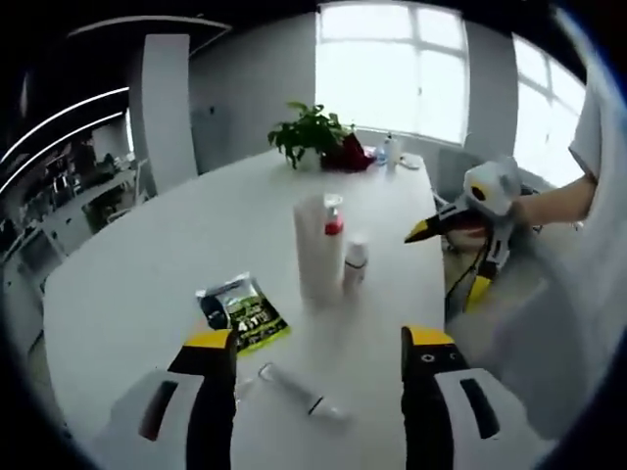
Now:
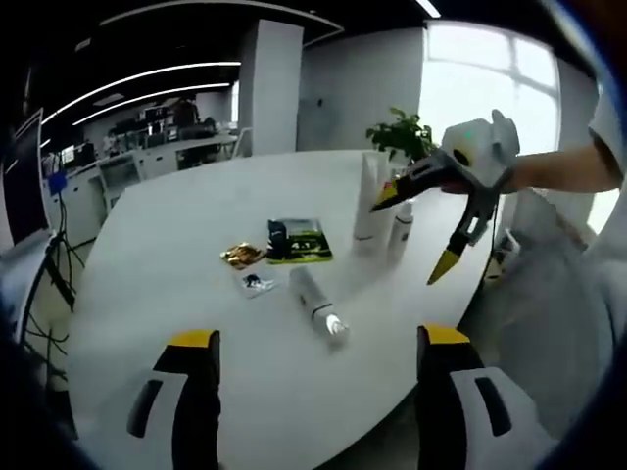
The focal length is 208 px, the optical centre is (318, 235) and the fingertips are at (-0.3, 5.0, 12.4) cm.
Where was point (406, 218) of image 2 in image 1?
[358, 262]
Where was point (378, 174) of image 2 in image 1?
[315, 222]
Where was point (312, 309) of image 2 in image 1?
[306, 410]
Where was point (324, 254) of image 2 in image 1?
[278, 326]
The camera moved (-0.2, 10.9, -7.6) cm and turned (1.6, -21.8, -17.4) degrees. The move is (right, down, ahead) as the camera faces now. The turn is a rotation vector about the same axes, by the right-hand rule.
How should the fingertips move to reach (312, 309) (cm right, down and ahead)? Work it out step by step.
Match in image 1: (306, 410)
Lens distortion: too large to triangulate
Depth ≈ 24.7 cm
Right of the camera ≈ -0.8 cm
Down from the camera ≈ 9.3 cm
From the fingertips = (right, down, depth) - fingertips = (-0.8, 9.3, 24.7) - (-0.3, 5.0, 12.4) = (-0.5, 4.3, 12.3) cm
Between the fingers? no
